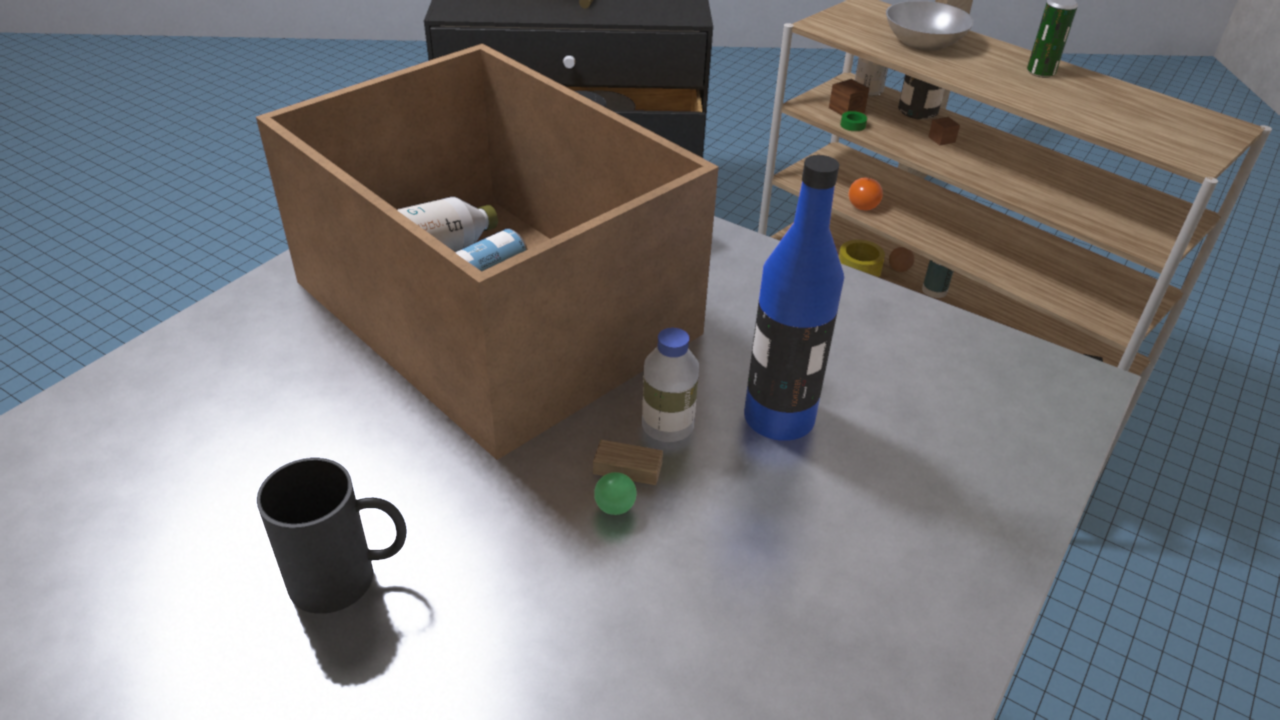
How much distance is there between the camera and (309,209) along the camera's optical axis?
3.435ft

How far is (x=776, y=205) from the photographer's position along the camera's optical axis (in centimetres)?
310.2

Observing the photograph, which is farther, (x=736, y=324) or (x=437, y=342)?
(x=736, y=324)

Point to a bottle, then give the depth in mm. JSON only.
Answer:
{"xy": [670, 388], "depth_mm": 949}

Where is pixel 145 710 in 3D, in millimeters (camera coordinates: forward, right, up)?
(760, -387, -274)

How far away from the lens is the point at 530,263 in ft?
2.828

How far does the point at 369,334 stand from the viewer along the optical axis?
1081 mm

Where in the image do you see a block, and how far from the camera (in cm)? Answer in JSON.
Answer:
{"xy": [628, 461], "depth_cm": 94.8}

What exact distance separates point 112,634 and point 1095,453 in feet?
3.081

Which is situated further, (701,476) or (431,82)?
(431,82)

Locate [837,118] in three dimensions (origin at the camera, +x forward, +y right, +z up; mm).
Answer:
(2027, 412, 504)

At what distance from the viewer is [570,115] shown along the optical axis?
1.116 metres

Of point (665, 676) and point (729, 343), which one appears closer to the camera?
point (665, 676)

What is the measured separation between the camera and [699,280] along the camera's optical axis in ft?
3.507

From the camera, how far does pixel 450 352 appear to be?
938mm

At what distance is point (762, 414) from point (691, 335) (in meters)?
0.163

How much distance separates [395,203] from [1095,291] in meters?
1.365

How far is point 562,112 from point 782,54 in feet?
3.273

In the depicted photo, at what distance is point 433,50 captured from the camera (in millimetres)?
2300
